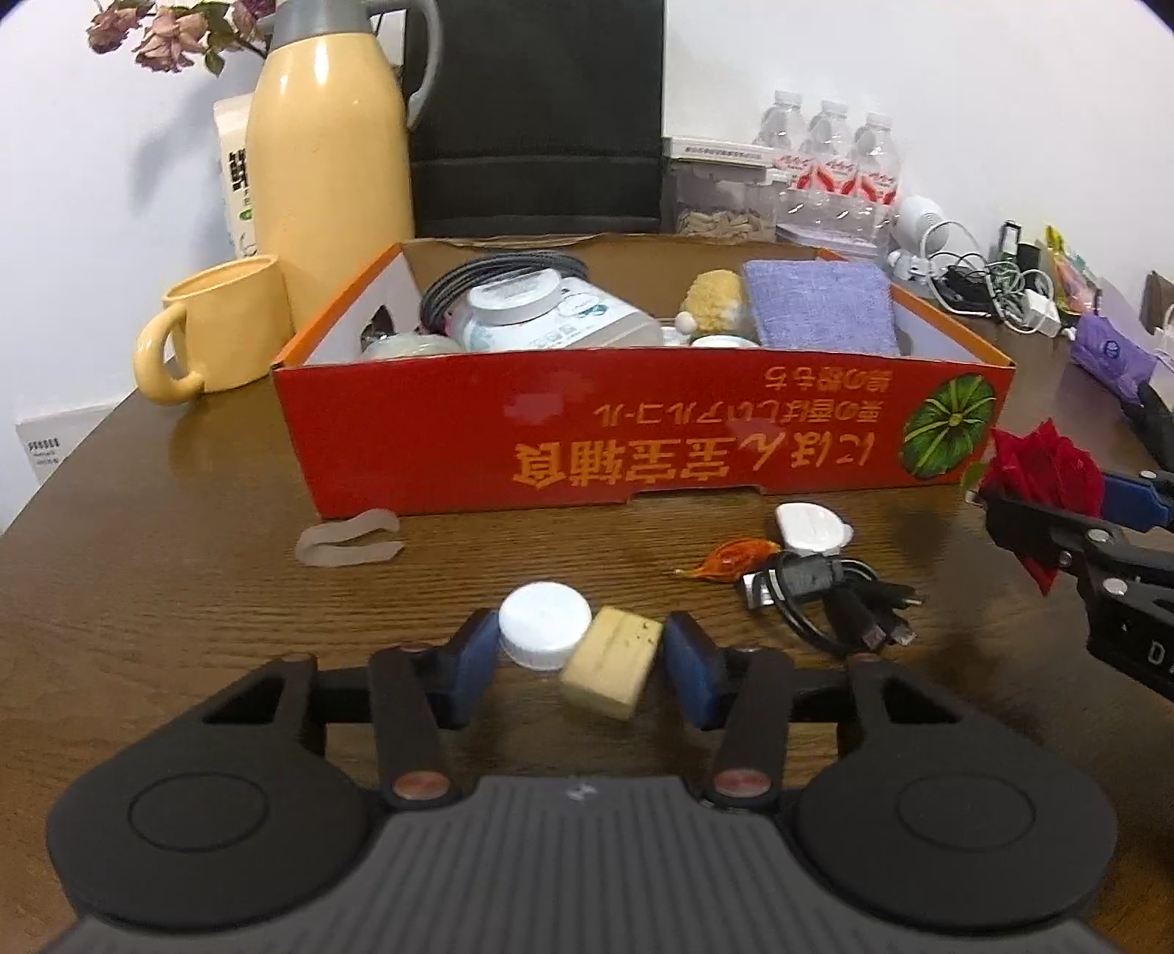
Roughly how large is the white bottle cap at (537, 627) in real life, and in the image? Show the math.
True size ≈ 2.8 cm
Opposite edges: (516, 662), (563, 585)
Size in pixels = √((563 - 516)² + (662 - 585)²) = 90 px
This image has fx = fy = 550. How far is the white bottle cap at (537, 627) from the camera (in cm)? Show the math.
Distance = focal length · true size / size in pixels = 550 · 2.8 / 90 = 17.1 cm
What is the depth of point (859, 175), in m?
0.520
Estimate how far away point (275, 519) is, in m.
0.216
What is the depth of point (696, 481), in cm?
22.1
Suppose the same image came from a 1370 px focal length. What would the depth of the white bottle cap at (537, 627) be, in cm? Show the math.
Distance = focal length · true size / size in pixels = 1370 · 2.8 / 90 = 42.6 cm
